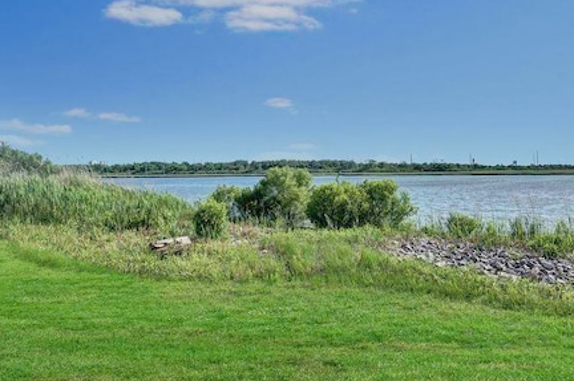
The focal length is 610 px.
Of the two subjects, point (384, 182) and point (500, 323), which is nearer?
point (500, 323)

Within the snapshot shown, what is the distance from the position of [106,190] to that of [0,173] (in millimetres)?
3263

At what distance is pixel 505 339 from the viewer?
18.3ft

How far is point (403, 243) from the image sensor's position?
11.1 meters

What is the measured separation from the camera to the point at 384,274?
8.33 metres

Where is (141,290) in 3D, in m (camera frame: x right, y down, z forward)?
(-1.82, 1.25, 7.78)

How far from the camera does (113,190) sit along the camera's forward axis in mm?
18171

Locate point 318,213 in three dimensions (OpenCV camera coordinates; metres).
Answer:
(0.76, 0.54, 14.77)

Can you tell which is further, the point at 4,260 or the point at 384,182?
the point at 384,182

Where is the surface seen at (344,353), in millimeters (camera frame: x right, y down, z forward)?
(483, 1355, 5114)

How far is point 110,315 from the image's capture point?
21.4ft

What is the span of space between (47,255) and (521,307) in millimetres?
7324

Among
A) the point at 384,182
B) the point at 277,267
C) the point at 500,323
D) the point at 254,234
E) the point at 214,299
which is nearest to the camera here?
the point at 500,323

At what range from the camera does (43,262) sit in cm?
985

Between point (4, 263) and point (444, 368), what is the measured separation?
7.57m

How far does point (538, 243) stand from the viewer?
443 inches

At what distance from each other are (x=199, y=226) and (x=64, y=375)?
23.0 feet

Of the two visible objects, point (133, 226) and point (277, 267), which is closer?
point (277, 267)

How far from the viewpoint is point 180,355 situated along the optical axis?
16.8ft

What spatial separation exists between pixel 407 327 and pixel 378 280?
84.6 inches

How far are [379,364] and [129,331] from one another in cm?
246

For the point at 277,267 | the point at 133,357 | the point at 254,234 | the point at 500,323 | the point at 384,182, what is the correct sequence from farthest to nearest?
the point at 384,182
the point at 254,234
the point at 277,267
the point at 500,323
the point at 133,357

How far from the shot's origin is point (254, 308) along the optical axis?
22.1ft
